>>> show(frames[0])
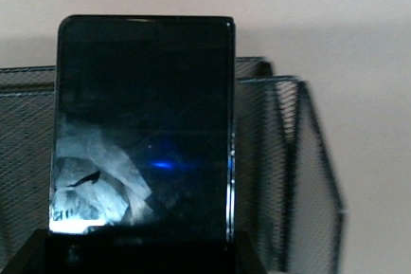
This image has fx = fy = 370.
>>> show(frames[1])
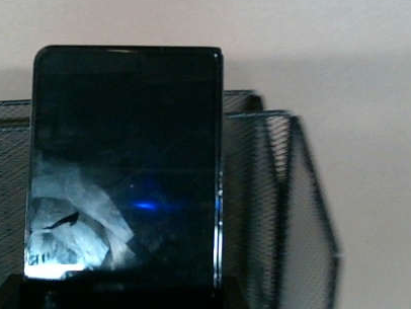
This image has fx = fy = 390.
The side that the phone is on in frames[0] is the left.
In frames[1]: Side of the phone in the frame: left.
